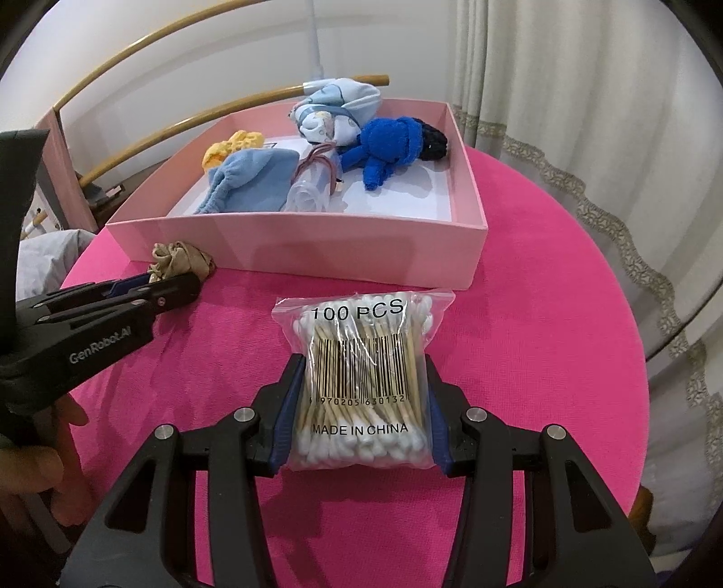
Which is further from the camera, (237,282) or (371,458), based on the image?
(237,282)

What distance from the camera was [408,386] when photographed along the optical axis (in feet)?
0.318

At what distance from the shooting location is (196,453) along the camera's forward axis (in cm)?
5.9

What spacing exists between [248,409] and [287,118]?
0.352 meters

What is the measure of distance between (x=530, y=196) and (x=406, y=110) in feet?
0.573

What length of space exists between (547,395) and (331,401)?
10.9 cm

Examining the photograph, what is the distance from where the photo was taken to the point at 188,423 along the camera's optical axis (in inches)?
4.53

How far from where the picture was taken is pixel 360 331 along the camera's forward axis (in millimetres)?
110

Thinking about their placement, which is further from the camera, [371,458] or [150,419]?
[150,419]

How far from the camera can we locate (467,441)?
66 mm

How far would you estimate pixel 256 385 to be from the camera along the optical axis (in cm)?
12.8

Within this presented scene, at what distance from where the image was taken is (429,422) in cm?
8.9

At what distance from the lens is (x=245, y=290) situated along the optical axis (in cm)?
16.6

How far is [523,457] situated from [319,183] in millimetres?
183

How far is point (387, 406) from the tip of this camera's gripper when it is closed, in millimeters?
37

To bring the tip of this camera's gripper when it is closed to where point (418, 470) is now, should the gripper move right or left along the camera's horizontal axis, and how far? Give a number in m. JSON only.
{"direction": "right", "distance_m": 0.024}

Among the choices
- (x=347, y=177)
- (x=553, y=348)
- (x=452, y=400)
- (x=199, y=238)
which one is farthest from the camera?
(x=347, y=177)

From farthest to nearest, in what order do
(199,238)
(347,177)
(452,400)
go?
(347,177) → (199,238) → (452,400)

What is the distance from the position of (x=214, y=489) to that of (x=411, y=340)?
85mm

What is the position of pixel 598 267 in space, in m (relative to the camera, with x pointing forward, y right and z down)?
(0.159, 0.188, -0.019)

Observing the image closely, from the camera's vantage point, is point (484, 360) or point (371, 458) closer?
point (371, 458)

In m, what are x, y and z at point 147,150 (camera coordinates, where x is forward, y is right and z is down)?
(1.081, -1.190, -0.794)

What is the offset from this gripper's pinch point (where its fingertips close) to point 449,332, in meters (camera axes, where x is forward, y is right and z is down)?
(0.011, 0.046, -0.015)

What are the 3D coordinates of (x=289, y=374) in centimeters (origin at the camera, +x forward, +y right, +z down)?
(9.6, -2.5, 3.0)

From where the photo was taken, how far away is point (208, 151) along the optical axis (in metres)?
0.219

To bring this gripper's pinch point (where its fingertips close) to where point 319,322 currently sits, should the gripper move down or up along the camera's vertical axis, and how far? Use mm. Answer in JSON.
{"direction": "up", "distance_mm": 24}

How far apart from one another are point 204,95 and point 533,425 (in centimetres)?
161.1
